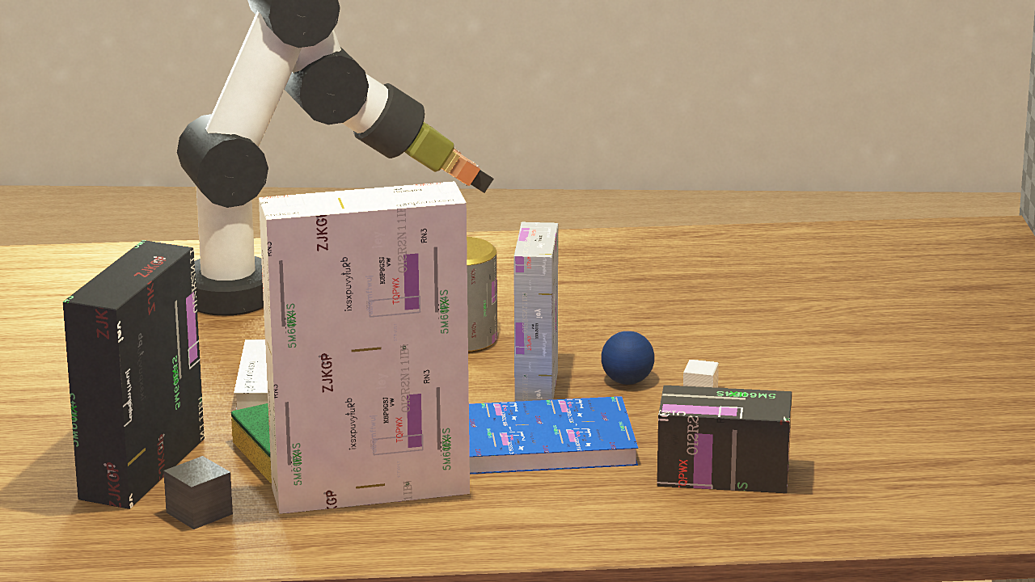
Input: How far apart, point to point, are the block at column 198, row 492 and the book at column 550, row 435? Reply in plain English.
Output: The 3D distance between the block at column 198, row 492 and the book at column 550, row 435 comes to 0.37 m.
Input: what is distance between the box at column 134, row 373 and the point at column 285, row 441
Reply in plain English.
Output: Straight-line distance, the box at column 134, row 373 to the point at column 285, row 441: 0.16 m.
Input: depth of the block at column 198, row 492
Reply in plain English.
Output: Relative to the camera, the block at column 198, row 492 sits at a depth of 2.58 m.
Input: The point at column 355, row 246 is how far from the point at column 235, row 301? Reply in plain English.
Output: The vector from the point at column 235, row 301 to the point at column 355, row 246 has a length of 0.54 m.
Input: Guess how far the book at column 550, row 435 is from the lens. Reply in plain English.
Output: The book at column 550, row 435 has a depth from the camera of 2.73 m.
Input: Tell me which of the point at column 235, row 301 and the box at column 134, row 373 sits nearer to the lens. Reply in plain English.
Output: Between the point at column 235, row 301 and the box at column 134, row 373, the lens is nearest to the box at column 134, row 373.
